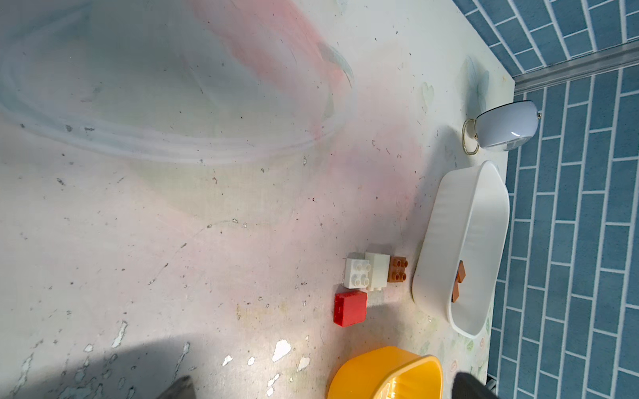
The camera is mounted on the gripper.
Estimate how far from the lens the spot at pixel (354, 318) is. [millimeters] About 292 mm.
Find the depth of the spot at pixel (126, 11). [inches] About 7.3 in.
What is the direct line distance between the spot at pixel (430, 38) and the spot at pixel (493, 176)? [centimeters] About 22.3 cm.
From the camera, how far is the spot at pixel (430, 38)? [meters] About 0.421 m.
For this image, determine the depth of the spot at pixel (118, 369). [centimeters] About 17.1 cm.
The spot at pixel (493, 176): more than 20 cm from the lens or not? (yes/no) Yes.
